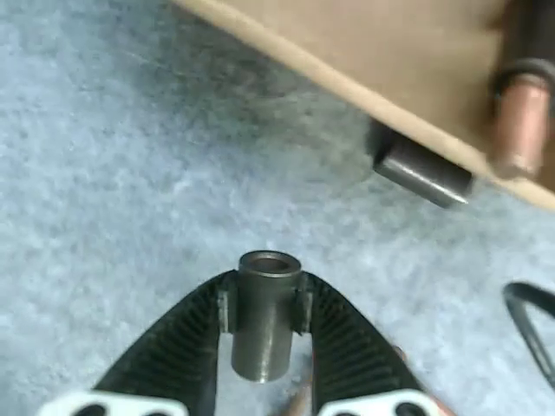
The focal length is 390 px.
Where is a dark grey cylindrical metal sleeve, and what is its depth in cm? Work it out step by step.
Position in the image: (263, 339)
Edges: (256, 381), (272, 251)
Size in pixels = √((272 − 256)² + (381 − 251)²) = 131 px
Real size ≈ 3.9 cm
Depth = focal length × real size ÷ size in pixels = 390 × 3.9 ÷ 131 = 11.6 cm
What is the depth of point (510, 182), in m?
0.102
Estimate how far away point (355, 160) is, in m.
0.153
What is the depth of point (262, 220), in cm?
16.3
